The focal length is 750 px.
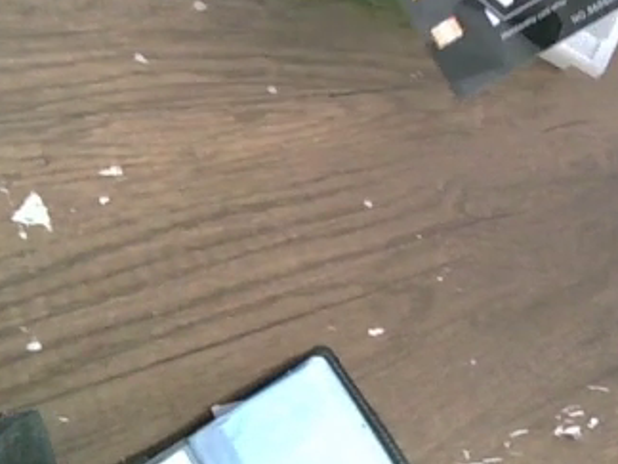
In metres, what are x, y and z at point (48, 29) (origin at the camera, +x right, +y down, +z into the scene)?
(-0.127, -0.100, 0.376)

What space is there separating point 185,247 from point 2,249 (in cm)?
7.6

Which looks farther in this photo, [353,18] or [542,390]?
[353,18]

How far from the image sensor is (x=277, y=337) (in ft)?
1.149

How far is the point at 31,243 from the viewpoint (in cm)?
31.9

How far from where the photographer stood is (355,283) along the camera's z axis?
0.387 m

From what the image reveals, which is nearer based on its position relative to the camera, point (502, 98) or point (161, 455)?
point (161, 455)

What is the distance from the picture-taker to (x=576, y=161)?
0.548 m

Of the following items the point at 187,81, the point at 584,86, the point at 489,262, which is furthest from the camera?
the point at 584,86

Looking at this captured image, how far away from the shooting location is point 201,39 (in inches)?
16.70

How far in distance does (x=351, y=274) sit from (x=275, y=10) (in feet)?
0.601

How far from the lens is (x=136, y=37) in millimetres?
401

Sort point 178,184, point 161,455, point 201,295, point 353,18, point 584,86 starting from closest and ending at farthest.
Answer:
point 161,455, point 201,295, point 178,184, point 353,18, point 584,86

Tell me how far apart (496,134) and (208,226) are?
9.60 inches

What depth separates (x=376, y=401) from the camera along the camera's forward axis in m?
0.358

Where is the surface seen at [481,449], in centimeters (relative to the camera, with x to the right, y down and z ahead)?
(8.6, 10.8, 37.2)

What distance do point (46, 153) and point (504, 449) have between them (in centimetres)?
26.2

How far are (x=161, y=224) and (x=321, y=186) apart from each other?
97 mm

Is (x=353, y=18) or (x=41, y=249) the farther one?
(x=353, y=18)

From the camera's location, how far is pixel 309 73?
1.487 feet

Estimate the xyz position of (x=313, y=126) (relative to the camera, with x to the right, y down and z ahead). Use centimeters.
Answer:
(0.3, -6.0, 43.0)

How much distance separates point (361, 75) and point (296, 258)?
0.507ft

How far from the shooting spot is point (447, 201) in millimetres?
454
